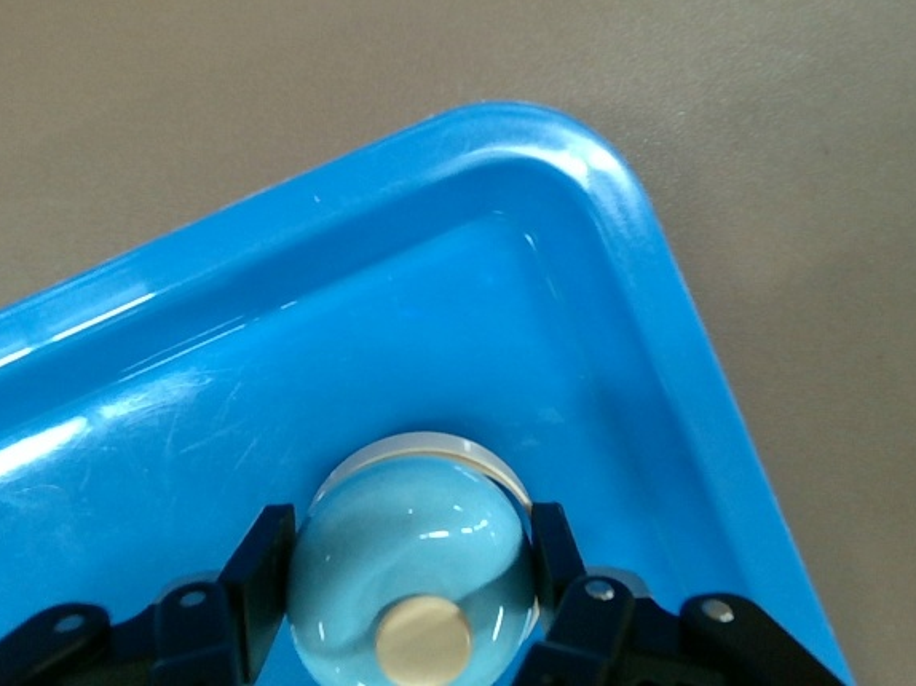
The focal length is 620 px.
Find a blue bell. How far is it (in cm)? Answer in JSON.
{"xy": [415, 560], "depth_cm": 12.7}
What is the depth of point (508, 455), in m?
0.176
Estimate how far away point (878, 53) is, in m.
0.177
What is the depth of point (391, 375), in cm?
17.5
